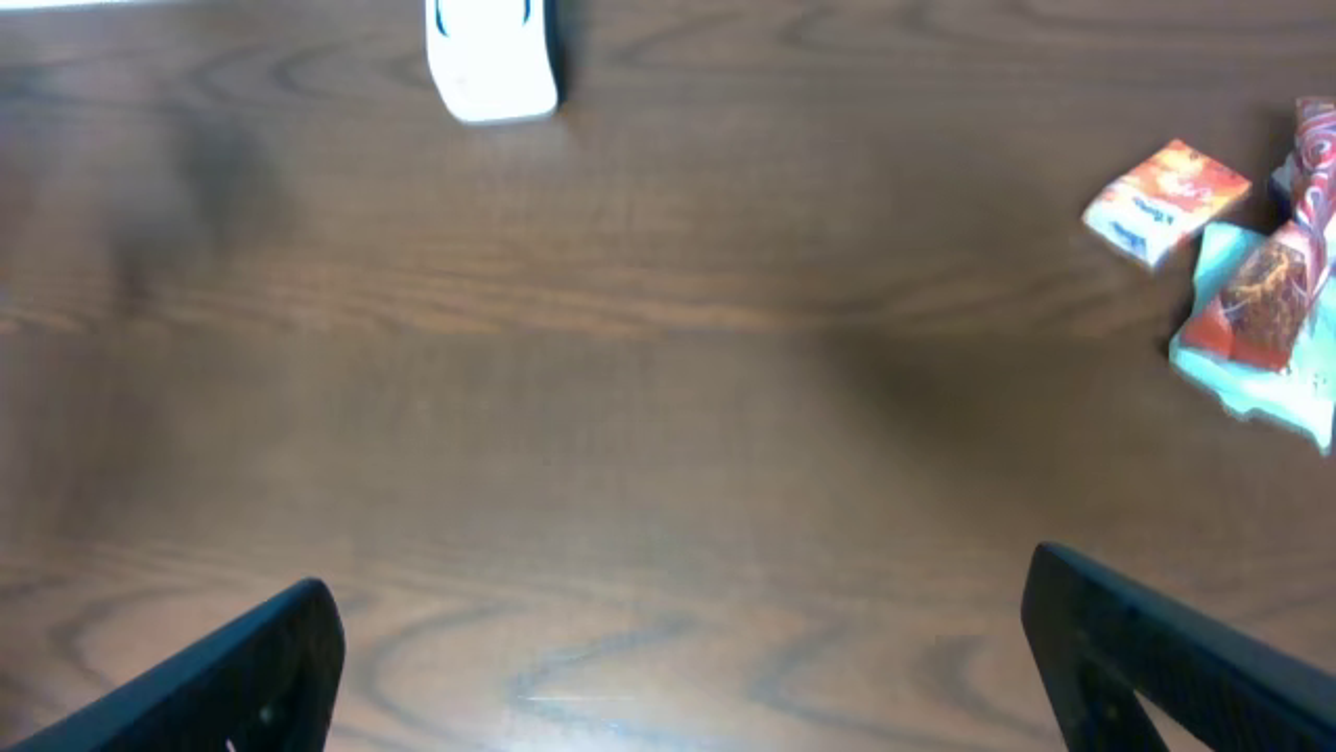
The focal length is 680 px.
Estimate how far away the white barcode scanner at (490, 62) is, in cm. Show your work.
Physical size: about 9.0 cm
Opposite edges: (428, 62), (552, 62)
Size in the image = 552 - 428 = 124 px
Distance from the camera = focal length * physical size / size in the image = 680 * 9.0 / 124 = 49.4 cm
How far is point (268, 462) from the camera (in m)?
0.46
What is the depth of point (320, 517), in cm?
44.1
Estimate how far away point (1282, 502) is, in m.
0.37
